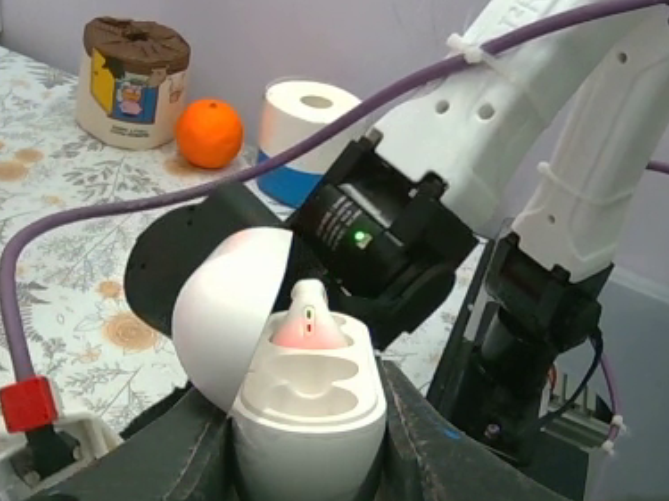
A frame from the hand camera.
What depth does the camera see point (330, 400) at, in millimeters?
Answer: About 110 mm
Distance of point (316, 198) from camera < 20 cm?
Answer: No
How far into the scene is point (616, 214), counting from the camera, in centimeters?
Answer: About 48.7 cm
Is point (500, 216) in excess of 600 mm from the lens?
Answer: Yes
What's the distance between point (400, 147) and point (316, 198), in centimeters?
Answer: About 5.0 cm
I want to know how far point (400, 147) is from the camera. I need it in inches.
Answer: About 13.5 in
